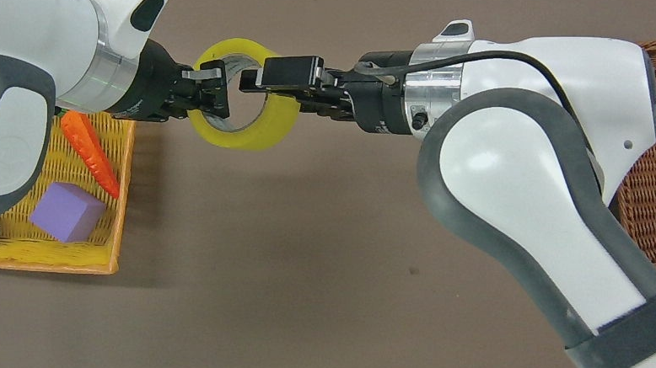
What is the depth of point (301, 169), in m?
0.85
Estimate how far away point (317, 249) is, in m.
0.84
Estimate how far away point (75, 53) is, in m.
0.40
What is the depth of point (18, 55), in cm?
36.3
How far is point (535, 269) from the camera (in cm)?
31.4
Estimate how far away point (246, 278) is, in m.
0.84
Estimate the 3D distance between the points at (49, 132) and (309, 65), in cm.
21.1
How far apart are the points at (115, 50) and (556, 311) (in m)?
0.34
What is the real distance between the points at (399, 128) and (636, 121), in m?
0.18
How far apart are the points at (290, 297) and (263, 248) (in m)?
0.08
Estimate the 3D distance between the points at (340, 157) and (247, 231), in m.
0.17
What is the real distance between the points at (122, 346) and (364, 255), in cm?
37.0
